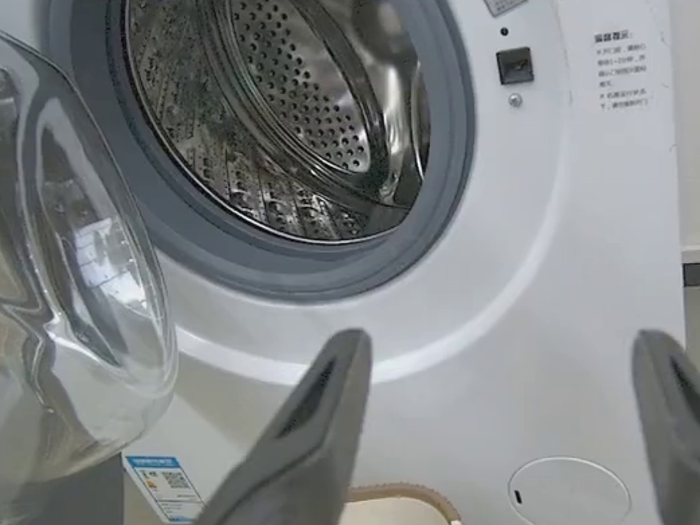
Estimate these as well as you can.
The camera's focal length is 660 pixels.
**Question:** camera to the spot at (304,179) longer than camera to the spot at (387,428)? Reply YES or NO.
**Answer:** YES

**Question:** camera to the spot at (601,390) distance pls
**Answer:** around 50.6 cm

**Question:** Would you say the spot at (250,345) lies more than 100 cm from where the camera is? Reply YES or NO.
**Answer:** NO

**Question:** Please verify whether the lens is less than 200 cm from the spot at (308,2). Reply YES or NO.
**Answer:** YES

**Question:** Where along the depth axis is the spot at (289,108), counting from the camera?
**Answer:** around 86.8 cm

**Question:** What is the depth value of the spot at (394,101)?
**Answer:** around 87.6 cm

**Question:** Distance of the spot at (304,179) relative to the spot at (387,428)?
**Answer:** around 37.5 cm

